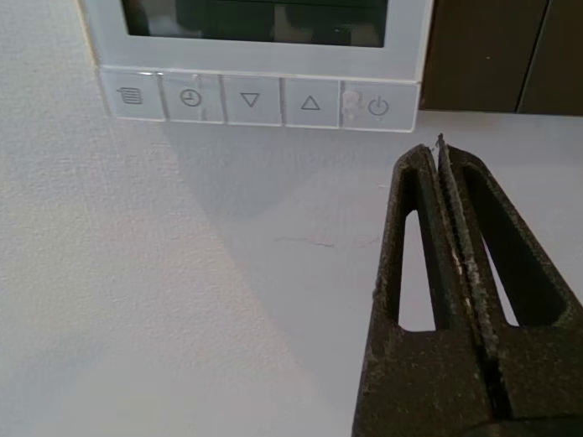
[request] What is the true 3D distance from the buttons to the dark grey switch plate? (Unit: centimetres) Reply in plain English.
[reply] Taking depth into account, the buttons and the dark grey switch plate are 8.5 centimeters apart.
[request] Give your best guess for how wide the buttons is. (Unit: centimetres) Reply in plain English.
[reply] The true width of the buttons is 1.5 centimeters.
